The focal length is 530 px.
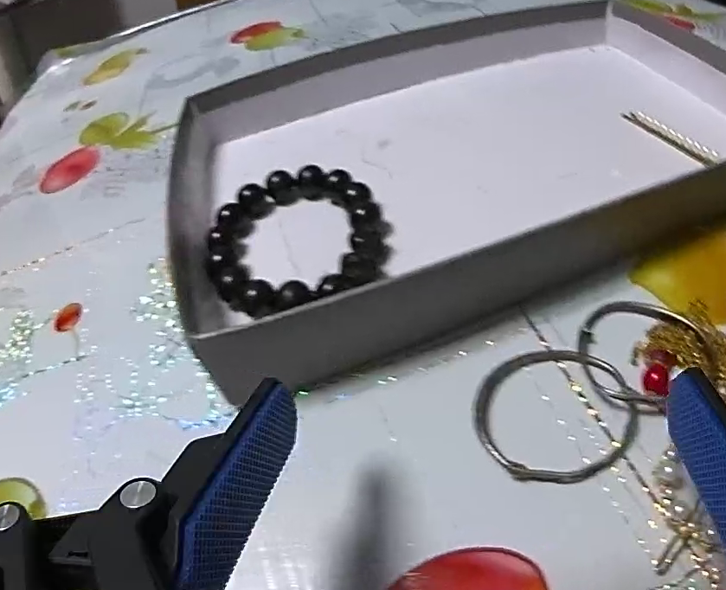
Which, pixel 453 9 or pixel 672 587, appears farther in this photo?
pixel 453 9

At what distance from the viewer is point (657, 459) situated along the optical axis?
13.4 cm

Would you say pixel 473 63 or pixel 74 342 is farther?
pixel 473 63

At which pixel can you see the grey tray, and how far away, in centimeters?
(502, 266), 16.4 centimeters

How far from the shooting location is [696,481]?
0.289ft

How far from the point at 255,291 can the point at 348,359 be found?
0.044 meters

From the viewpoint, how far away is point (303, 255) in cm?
22.1

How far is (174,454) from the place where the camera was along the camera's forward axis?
0.169 m

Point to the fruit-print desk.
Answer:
(78, 362)

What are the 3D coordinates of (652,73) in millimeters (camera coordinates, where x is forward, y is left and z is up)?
(286, -183, 143)

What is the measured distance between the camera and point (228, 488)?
8.8 cm

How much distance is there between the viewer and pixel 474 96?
0.294 meters

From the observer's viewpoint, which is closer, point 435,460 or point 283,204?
point 435,460

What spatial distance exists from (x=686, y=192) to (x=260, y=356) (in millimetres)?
161

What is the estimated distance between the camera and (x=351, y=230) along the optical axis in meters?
0.208

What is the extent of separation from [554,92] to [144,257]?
9.66 inches

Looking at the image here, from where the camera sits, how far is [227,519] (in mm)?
86

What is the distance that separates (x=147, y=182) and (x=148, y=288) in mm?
94

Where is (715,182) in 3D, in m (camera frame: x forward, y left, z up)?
(0.172, -0.136, 0.043)
